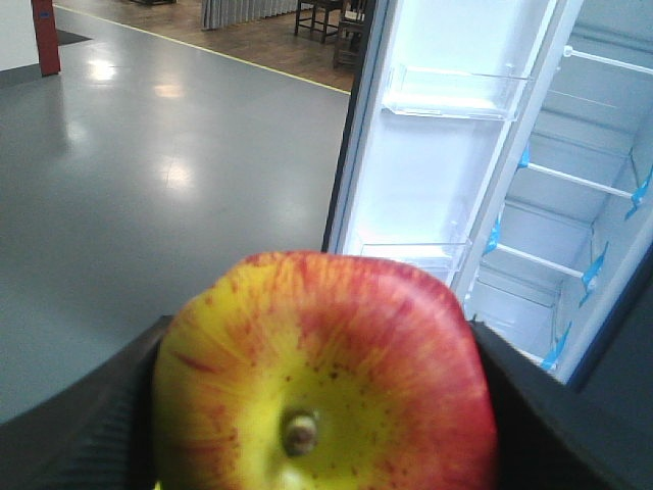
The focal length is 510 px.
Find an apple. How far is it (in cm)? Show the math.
Pixel: (320, 372)
Endpoints: (154, 370), (482, 370)
Span in pixels = 482 - 154 = 328 px
Real span ~ 6.0 cm
Depth = focal length * real span / span in pixels = 510 * 6.0 / 328 = 9.3 cm
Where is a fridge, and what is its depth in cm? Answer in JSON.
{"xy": [495, 165], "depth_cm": 112.0}
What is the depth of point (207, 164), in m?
2.975
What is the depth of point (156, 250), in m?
2.219
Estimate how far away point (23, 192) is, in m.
2.460
